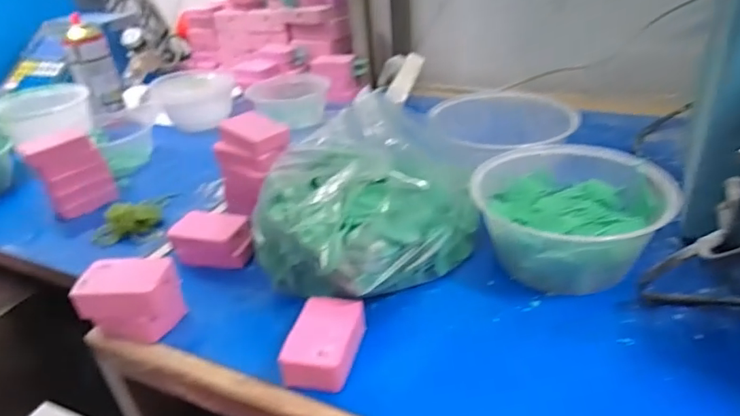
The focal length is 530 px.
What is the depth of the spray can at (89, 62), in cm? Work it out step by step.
Edge pixels: (73, 12), (109, 112)
Physical span: about 17.7 cm
Apparent span = sqrt((109 - 73)^2 + (112 - 12)^2) = 106 px
Distance from the camera = focal length * physical span / apparent span = 530 * 17.7 / 106 = 88.5 cm
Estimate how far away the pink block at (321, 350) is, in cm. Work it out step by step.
Edge pixels: (321, 297), (321, 391)
Physical span: about 7.2 cm
Apparent span = 391 - 297 = 94 px
Distance from the camera = focal length * physical span / apparent span = 530 * 7.2 / 94 = 40.6 cm
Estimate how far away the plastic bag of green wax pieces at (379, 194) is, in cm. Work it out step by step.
Edge pixels: (252, 214), (479, 214)
Physical span: about 20.8 cm
Apparent span = 479 - 252 = 227 px
Distance from the camera = focal length * physical span / apparent span = 530 * 20.8 / 227 = 48.6 cm
